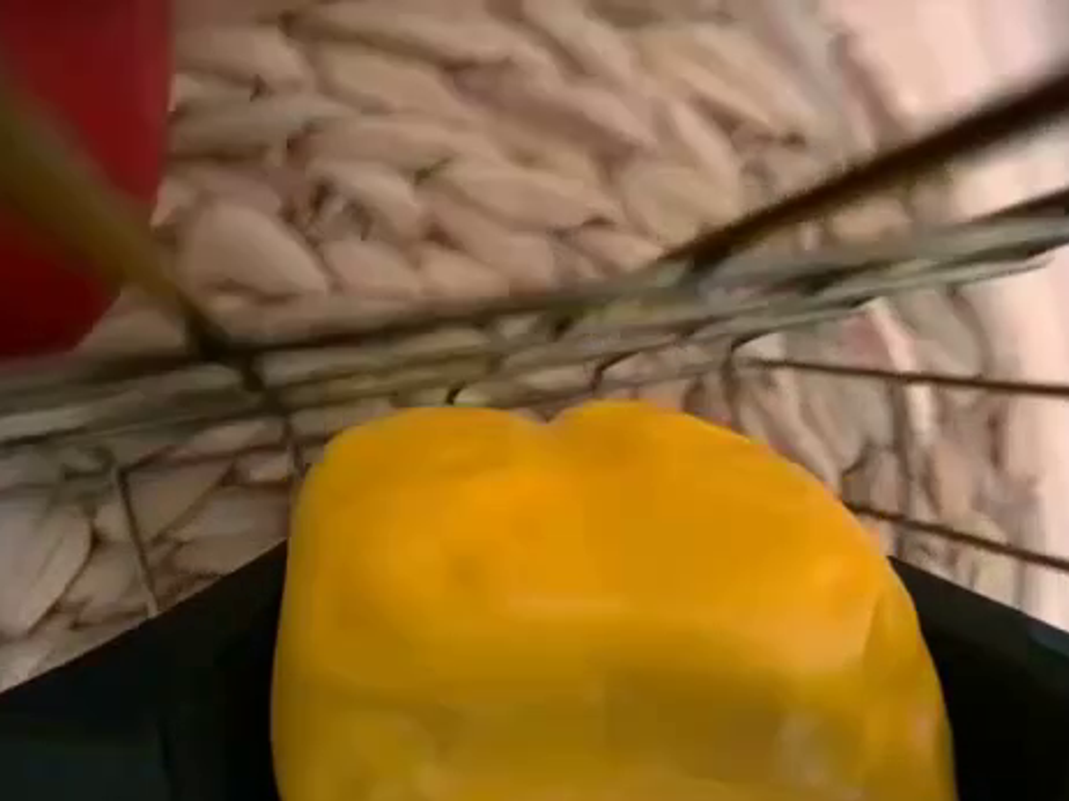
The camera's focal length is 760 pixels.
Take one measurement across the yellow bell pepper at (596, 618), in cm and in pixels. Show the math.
True size: about 5.8 cm
Endpoints: (283, 618), (915, 618)
Apparent size = 915 - 283 = 632 px
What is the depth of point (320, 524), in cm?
7.4
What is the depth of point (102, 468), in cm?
12.9
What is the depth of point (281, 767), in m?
0.066
